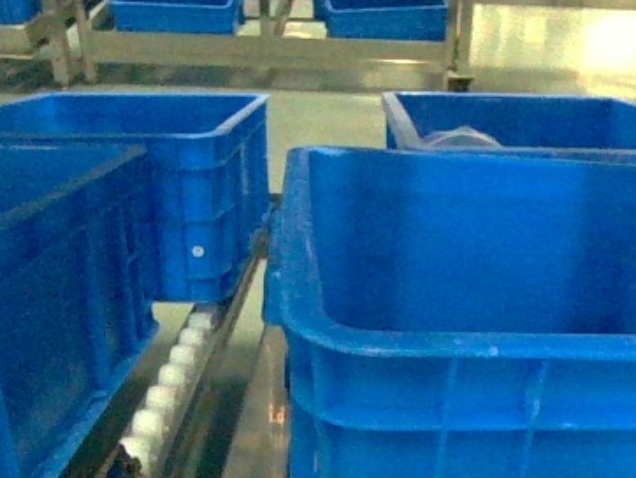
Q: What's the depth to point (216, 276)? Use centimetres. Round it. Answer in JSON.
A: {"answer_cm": 67}
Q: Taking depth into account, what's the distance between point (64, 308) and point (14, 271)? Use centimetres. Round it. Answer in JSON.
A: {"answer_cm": 7}
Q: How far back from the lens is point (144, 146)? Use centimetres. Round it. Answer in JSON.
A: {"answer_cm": 59}
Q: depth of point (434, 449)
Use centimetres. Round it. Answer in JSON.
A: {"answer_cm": 22}
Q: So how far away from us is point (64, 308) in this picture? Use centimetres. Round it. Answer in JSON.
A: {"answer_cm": 45}
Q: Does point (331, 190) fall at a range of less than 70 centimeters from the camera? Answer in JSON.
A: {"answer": true}
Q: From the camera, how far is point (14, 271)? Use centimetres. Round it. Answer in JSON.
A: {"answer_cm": 38}
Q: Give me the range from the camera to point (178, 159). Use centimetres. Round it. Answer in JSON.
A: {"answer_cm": 64}
